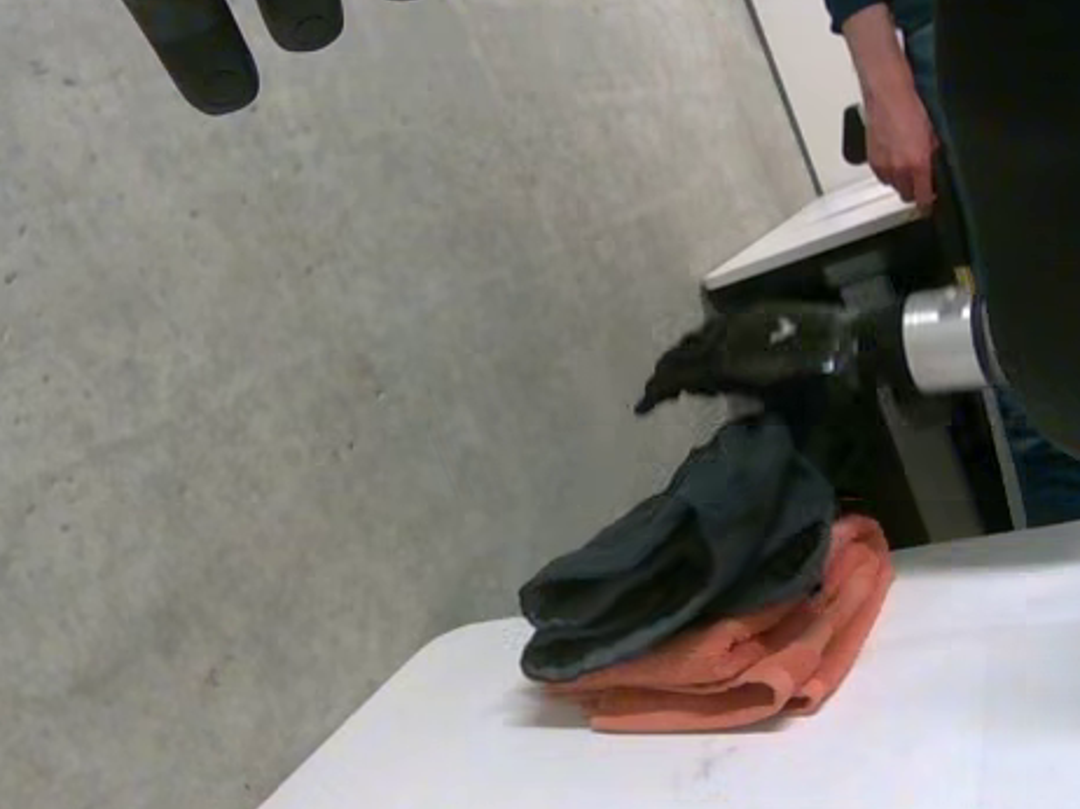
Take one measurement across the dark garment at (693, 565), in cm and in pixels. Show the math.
Real size ~ 22.8 cm
Opposite edges: (548, 679), (815, 471)
Apparent size = sqrt((815 - 548)**2 + (679 - 471)**2) = 338 px
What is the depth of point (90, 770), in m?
0.617
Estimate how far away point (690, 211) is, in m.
1.836
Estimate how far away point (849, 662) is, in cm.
56.5
